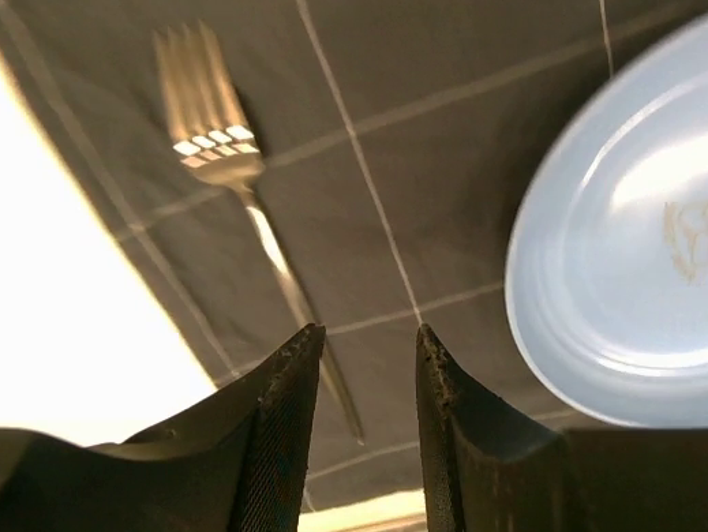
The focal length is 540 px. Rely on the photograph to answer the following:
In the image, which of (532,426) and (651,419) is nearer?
(532,426)

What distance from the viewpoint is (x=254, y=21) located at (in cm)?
18.9

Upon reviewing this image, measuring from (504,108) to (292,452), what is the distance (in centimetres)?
15.1

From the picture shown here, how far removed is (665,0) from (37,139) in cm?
23.8

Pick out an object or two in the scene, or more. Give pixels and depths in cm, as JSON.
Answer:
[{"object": "fork", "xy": [223, 158], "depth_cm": 21.1}]

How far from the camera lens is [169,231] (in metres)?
0.235

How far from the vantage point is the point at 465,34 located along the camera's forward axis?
0.614 feet

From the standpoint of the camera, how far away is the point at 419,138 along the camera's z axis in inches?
8.18

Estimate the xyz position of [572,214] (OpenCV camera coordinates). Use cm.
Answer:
(9.2, -2.2, 22.2)

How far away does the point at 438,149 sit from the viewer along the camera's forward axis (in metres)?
0.210

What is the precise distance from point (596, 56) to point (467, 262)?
0.096 m

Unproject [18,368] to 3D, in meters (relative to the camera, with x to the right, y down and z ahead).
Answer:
(-0.172, 0.053, 0.284)

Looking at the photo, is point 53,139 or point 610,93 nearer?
point 610,93

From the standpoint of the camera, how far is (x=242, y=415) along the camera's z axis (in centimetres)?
8.6

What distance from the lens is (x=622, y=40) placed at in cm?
18.6

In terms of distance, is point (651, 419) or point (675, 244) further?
point (651, 419)

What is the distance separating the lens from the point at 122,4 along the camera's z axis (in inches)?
7.43

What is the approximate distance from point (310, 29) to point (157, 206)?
9.7 centimetres
